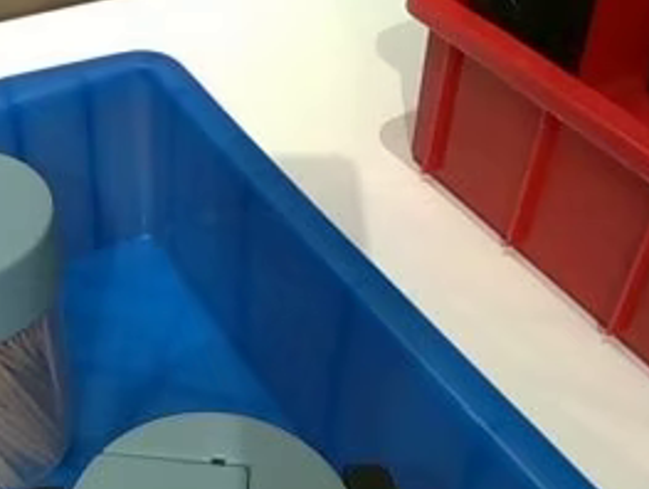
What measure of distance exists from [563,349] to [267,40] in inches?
8.25

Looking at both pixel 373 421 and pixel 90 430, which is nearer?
pixel 373 421

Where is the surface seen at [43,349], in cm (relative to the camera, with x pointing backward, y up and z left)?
(-22.2, -2.5, 6.6)

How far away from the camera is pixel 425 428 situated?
0.214 meters

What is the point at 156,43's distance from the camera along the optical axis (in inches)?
17.44

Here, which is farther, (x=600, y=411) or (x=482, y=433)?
(x=600, y=411)

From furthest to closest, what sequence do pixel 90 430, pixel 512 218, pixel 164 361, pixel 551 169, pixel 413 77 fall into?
pixel 413 77 > pixel 512 218 > pixel 551 169 > pixel 164 361 > pixel 90 430

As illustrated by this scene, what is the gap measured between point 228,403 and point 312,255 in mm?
69

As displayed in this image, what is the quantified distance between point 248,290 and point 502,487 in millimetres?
99

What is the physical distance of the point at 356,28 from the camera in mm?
465

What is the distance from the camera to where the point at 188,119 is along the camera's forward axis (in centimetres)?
27.1

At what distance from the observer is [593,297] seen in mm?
324

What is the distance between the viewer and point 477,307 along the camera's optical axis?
0.329m

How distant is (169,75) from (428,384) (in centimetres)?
12.9

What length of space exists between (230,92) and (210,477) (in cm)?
26.7

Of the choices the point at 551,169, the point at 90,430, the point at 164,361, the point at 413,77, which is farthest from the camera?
the point at 413,77

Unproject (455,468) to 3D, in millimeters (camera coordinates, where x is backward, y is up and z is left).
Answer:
(-210, -46, -26)

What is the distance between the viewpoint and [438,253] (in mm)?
348

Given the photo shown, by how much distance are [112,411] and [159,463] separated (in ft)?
0.359

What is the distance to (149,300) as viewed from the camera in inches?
12.13

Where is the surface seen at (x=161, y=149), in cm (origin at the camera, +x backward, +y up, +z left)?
(-29.7, 2.9, 5.1)

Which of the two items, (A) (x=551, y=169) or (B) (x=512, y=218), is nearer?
(A) (x=551, y=169)

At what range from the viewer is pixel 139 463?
0.561 feet
